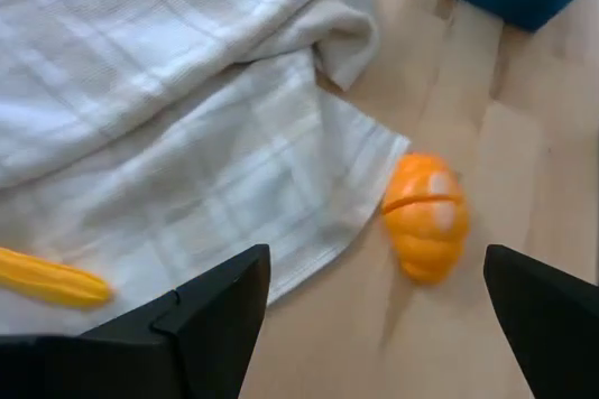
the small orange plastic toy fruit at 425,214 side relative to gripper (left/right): right
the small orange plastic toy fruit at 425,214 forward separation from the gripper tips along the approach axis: 72 mm
